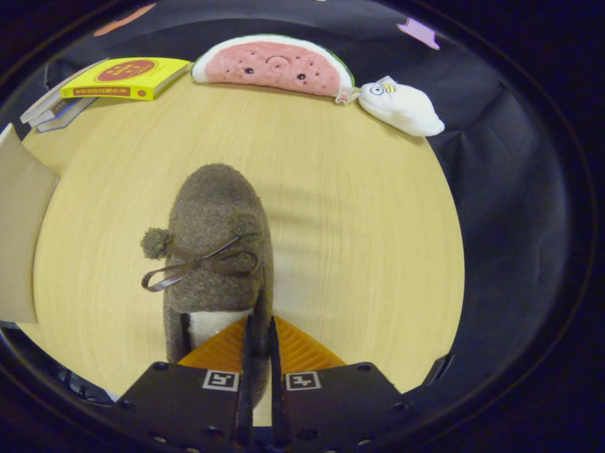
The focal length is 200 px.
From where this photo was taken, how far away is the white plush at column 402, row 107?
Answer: 0.29 m.
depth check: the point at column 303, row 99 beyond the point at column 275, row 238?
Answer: Yes.
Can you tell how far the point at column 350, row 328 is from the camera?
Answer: 0.20 m.
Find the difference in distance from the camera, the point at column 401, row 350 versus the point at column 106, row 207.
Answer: 0.06 m.
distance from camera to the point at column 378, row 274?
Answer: 0.23 m.
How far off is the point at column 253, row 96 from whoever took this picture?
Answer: 0.29 m.
